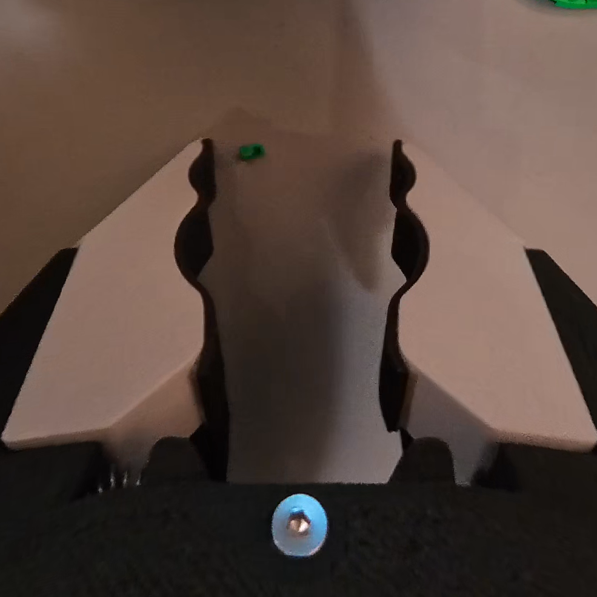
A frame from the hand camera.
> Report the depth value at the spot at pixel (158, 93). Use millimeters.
147
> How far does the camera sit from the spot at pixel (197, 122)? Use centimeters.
14.9
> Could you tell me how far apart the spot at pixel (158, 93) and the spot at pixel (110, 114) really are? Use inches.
0.7
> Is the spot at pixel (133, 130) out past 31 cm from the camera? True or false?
False.
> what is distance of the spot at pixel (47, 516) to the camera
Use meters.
0.062
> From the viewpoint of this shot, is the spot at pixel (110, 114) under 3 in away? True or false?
False.
